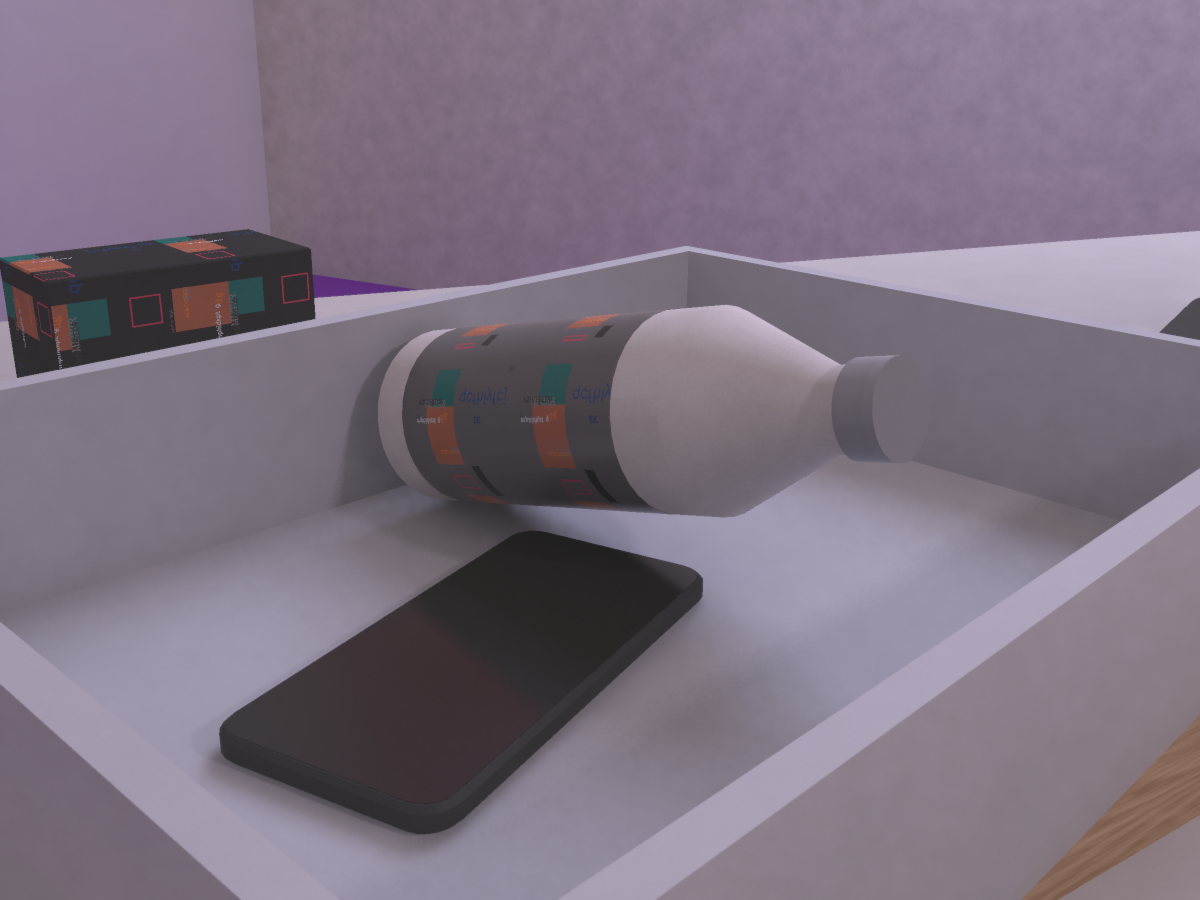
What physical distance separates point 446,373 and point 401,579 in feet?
0.24

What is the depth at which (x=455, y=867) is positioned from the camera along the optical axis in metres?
0.28

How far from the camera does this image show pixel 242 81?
4132mm

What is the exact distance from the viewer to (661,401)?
367 millimetres

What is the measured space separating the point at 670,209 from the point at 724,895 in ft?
11.55

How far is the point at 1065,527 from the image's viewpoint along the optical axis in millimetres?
472

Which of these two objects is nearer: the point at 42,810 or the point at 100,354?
the point at 42,810

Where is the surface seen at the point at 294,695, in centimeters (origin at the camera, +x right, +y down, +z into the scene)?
(-8.2, 6.6, 33.8)

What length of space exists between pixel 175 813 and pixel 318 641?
0.20 metres

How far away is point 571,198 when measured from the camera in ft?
12.33

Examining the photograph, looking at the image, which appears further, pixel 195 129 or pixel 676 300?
pixel 195 129

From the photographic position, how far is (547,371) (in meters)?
0.40

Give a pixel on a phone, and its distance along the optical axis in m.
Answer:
(461,680), 0.346 m

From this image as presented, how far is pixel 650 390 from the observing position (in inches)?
14.56

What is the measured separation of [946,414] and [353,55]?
379.2cm

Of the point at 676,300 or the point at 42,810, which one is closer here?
the point at 42,810

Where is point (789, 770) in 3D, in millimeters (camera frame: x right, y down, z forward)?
(30, 51, 198)

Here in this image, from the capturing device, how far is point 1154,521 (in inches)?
11.60
